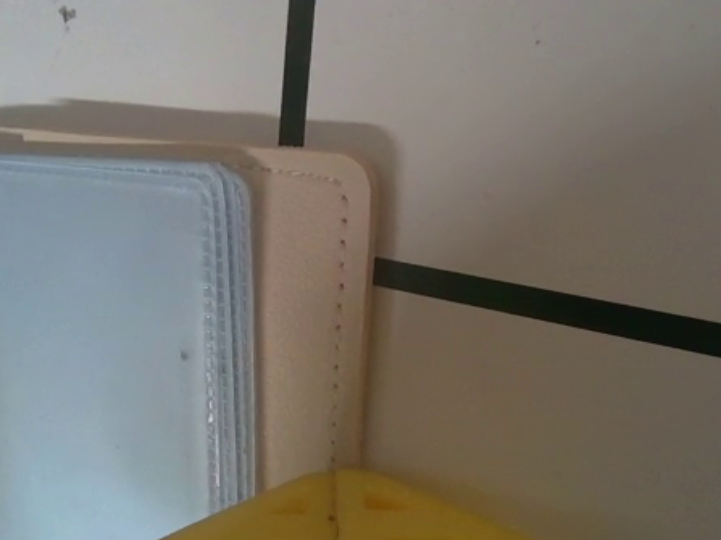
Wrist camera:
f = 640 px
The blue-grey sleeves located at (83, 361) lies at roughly 0.099 m from the camera.
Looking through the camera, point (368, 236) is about 0.083 m away.
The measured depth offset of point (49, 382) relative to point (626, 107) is 0.030 m.
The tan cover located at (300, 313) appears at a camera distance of 0.087 m.
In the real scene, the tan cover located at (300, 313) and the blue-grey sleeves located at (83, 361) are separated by 0.039 m, point to point.
